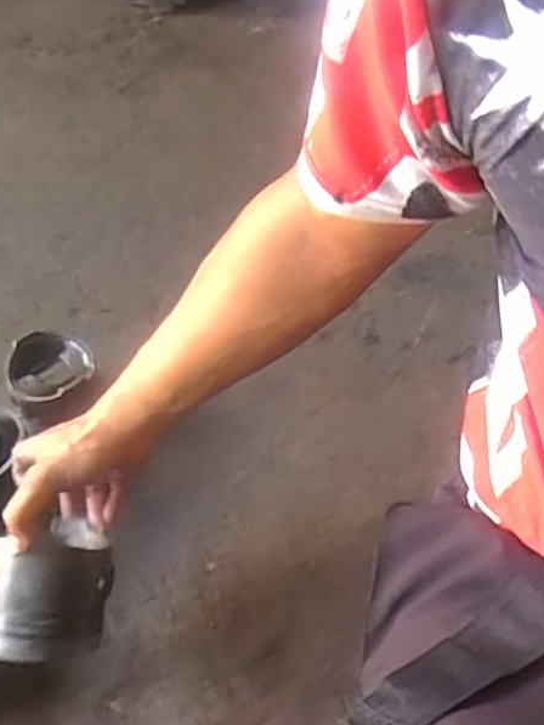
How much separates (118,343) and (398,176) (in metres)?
0.682

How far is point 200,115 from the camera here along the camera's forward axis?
49.89 inches

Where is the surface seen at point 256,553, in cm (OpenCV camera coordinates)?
(-1.6, 18.4, 74.8)

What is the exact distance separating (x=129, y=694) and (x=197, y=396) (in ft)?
0.976

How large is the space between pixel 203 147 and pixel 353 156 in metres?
0.986

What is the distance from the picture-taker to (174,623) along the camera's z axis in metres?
0.702

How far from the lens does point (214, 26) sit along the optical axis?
145.8cm

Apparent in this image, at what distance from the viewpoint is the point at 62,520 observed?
639 millimetres

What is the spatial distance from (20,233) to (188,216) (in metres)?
0.245

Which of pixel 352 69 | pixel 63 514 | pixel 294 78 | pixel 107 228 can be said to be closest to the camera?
pixel 352 69

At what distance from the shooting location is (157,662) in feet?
2.235

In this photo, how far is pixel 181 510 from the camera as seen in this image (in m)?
0.767

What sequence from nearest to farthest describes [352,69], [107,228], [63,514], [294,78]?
[352,69]
[63,514]
[107,228]
[294,78]

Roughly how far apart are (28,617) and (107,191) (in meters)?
0.720

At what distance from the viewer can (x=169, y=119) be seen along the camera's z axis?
124.4 cm

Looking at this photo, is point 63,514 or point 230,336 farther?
point 63,514

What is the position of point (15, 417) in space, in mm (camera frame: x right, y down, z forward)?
(-269, 55, 770)

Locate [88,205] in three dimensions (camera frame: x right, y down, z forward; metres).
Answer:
(-0.277, -0.236, 1.077)

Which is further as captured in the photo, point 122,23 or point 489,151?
point 122,23

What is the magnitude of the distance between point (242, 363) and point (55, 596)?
0.221 metres

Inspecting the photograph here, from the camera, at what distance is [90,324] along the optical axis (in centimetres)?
92.4

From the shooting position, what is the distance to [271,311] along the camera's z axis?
0.465 meters

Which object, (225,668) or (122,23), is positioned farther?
(122,23)
